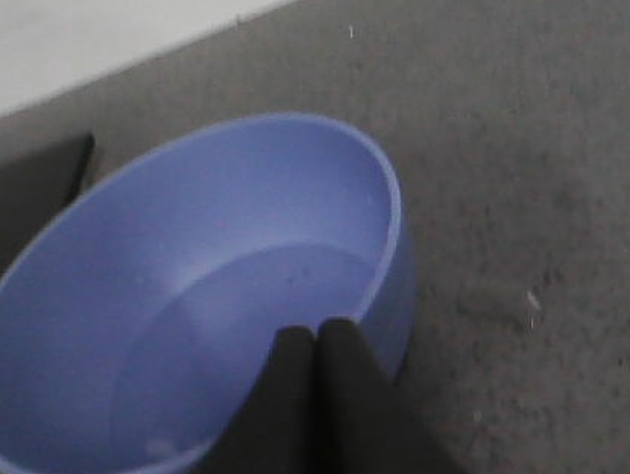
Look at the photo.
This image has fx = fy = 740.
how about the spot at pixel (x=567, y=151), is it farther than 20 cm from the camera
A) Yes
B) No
A)
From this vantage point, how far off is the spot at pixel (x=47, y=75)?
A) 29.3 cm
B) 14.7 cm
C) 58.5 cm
C)
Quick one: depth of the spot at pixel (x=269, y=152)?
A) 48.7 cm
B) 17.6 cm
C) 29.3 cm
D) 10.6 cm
C)
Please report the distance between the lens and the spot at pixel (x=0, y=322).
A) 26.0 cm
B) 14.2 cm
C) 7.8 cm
A)
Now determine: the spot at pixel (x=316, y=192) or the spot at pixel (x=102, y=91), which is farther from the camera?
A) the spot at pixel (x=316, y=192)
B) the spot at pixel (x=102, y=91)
B)
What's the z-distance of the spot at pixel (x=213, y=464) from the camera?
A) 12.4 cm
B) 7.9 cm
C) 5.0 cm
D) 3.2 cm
B)
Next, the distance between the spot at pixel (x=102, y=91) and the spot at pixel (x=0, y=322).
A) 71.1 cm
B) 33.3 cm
B)
